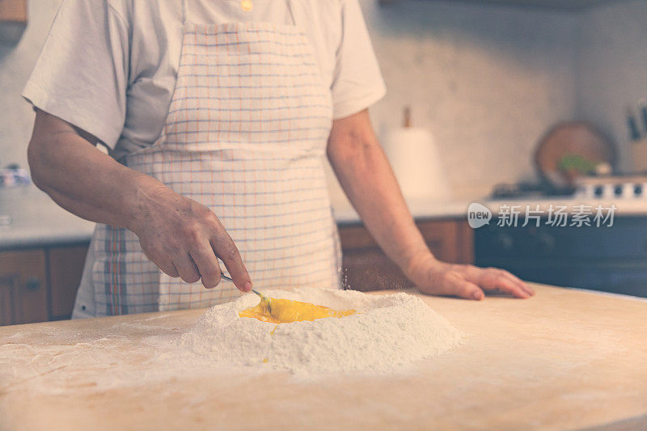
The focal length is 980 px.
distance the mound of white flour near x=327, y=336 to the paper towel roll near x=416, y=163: 1.48m
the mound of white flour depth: 1.24m
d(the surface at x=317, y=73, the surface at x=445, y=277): 0.40m
